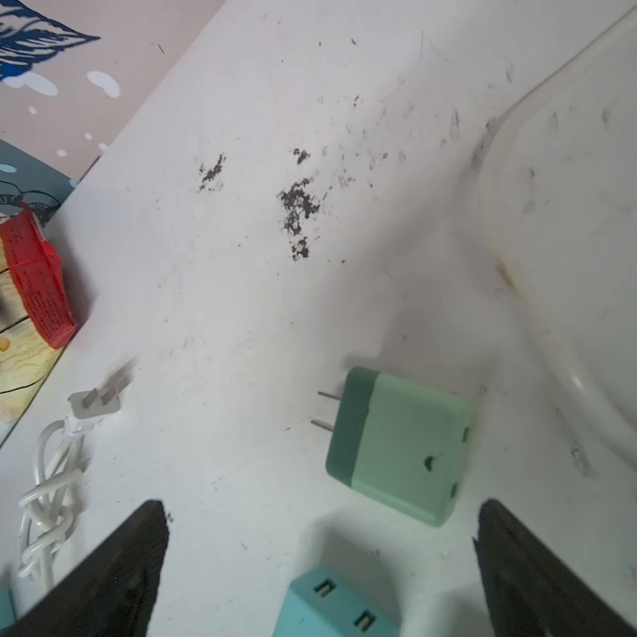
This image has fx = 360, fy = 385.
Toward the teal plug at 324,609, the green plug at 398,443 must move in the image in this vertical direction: down.
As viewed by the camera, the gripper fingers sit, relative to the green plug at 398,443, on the left.
